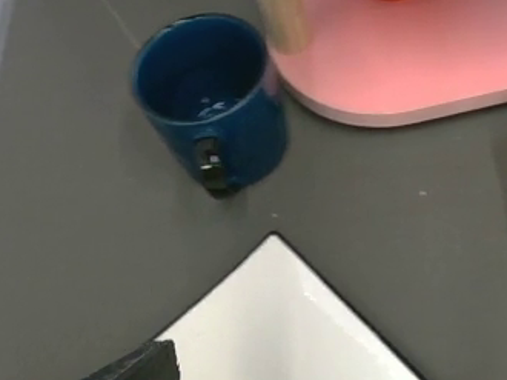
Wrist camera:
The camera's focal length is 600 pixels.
- What's the actual width across the dark blue mug near 206,85?
[A] 17 cm
[B] 8 cm
- [B]
- Work out how far the dark blue mug near 206,85 is from the camera's viewpoint.
[A] 85 cm
[B] 43 cm
- [B]
